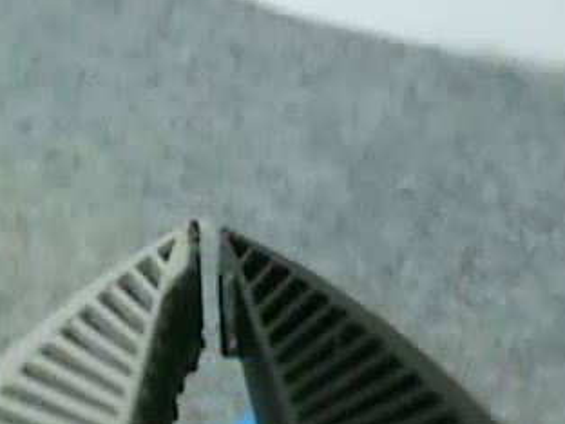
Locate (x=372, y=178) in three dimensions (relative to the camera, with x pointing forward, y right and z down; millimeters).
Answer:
(375, 41, -15)

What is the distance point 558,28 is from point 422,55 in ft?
0.266

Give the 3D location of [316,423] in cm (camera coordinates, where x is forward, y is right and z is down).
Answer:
(9.2, 0.4, 2.3)

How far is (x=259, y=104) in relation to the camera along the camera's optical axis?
1.331 ft

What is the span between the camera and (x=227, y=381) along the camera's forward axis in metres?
0.284

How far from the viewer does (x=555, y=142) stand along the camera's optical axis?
402 mm

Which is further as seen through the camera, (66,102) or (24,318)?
(66,102)

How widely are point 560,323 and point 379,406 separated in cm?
24.8

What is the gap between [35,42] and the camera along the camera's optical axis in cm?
41.9

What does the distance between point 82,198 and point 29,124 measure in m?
0.054

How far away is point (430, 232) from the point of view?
35.3 cm

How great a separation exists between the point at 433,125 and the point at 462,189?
46mm

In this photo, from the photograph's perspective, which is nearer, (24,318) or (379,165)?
(24,318)

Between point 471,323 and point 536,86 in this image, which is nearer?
point 471,323

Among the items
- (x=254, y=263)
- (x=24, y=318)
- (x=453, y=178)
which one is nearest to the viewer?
(x=254, y=263)

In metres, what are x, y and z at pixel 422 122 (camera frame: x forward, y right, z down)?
(0.408, 0.071, -0.045)

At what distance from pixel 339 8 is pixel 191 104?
0.146 metres

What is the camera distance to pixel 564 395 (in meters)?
0.296

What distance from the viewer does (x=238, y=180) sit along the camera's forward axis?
1.200ft

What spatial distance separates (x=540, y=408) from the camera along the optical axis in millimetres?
292

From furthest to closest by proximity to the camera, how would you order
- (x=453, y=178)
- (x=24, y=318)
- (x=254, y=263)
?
(x=453, y=178), (x=24, y=318), (x=254, y=263)

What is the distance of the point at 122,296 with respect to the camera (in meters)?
0.108

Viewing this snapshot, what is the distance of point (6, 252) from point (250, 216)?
0.325ft
